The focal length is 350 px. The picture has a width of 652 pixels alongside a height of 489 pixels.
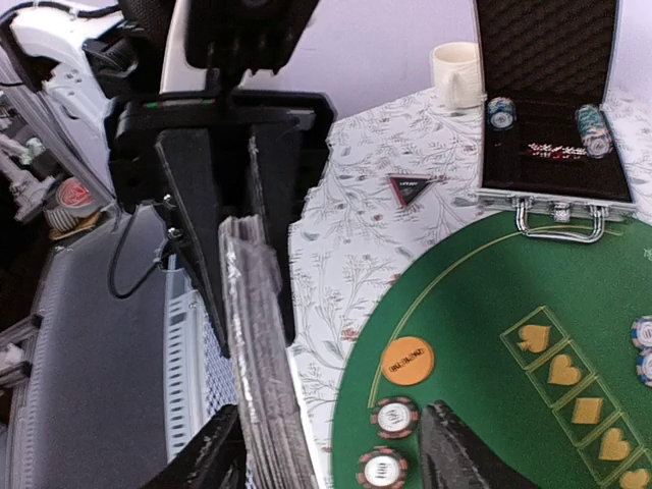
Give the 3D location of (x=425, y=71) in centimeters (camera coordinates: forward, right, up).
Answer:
(61.0, 19.3, 33.6)

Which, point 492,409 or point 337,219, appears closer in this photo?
point 492,409

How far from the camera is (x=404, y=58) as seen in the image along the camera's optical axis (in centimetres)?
58.3

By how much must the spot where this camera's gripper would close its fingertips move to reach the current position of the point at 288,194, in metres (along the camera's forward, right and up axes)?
(0.034, -0.016, 0.070)

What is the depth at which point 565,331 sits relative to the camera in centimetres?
27.3

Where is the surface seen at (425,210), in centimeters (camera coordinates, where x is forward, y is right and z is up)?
(42.1, 12.2, 4.0)

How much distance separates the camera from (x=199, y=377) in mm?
378

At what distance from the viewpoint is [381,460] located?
244 millimetres

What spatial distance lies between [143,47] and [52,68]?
25.0 cm

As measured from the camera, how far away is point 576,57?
0.350 m

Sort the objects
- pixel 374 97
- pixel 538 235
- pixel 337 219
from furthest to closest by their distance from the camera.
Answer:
pixel 374 97
pixel 337 219
pixel 538 235

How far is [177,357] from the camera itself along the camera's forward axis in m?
0.406

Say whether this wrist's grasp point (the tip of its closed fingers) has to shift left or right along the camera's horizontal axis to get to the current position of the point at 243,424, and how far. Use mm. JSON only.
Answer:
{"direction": "left", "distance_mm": 21}

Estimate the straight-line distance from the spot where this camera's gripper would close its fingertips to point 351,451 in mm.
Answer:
234

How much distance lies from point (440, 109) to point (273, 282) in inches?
21.21

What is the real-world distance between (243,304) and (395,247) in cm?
33.0

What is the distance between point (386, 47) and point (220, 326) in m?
0.613

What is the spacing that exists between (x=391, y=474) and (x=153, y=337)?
0.367 meters

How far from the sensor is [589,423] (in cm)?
21.5

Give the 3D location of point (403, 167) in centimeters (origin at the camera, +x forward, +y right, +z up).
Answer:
(47.9, 10.9, 10.7)

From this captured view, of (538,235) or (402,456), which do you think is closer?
(402,456)

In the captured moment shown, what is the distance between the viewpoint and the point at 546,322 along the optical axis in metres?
0.286

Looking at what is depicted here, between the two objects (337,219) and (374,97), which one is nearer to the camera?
(337,219)

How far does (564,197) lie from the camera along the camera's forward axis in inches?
12.65

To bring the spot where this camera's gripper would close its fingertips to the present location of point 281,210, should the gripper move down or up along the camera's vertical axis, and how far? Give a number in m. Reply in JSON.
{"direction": "up", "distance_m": 0.064}

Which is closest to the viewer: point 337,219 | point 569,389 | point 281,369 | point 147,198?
point 281,369

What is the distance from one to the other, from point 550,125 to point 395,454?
1.561 feet
